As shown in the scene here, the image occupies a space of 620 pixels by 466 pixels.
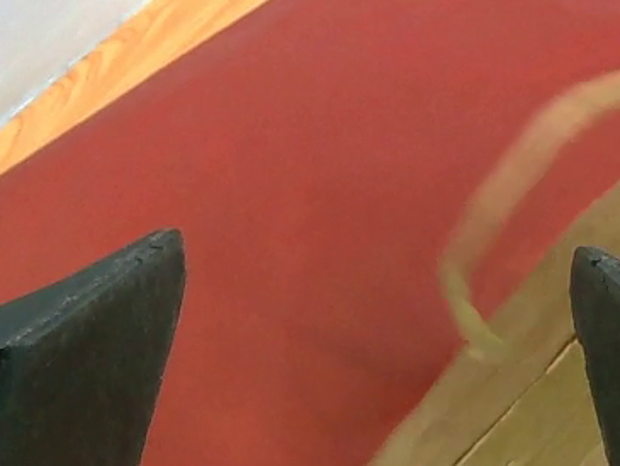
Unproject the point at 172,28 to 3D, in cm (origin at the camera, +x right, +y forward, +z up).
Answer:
(-10.2, 49.3, 15.3)

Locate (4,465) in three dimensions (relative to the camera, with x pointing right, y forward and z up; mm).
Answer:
(-37, 87, -28)

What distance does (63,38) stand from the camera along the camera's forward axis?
46.8 centimetres

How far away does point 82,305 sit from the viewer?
4.12 inches

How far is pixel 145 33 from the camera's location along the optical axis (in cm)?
49.4

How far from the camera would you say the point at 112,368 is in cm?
11.8

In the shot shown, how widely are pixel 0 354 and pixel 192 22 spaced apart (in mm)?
446

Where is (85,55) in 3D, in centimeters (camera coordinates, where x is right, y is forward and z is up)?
(-16.3, 49.2, 13.0)

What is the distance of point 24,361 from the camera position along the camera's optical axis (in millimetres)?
89

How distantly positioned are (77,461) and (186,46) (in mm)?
421

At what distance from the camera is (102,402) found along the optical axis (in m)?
0.114

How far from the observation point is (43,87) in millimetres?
483

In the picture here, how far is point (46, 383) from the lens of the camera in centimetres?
9.5

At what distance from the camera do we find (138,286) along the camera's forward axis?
0.417ft
